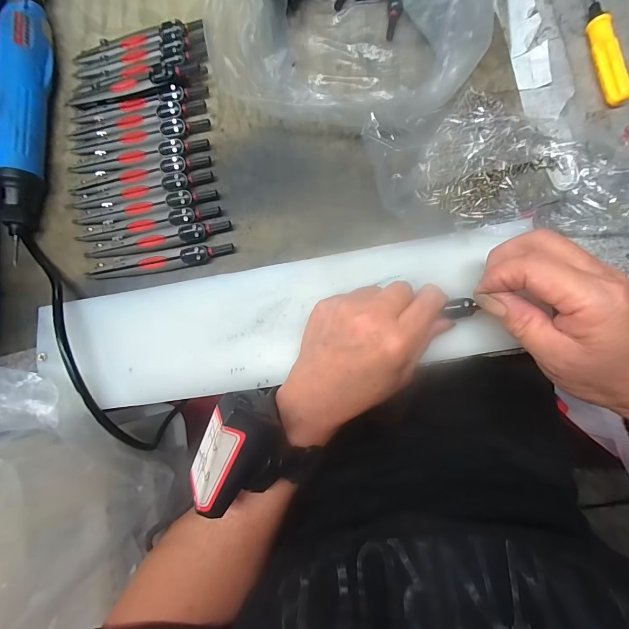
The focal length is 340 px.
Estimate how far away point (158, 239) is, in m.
0.281
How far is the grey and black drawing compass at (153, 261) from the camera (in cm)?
28.2
